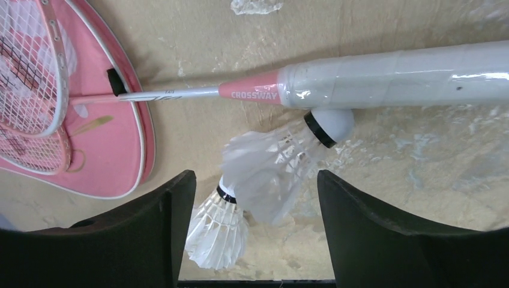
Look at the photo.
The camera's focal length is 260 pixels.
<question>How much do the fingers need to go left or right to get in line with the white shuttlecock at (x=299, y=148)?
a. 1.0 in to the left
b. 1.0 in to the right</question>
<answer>b.</answer>
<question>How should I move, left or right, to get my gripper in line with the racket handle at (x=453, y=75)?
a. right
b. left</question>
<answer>a.</answer>
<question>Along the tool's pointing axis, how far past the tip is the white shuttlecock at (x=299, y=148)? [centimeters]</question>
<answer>1.6 cm</answer>
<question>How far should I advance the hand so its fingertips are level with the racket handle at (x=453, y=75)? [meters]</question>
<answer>0.012 m</answer>
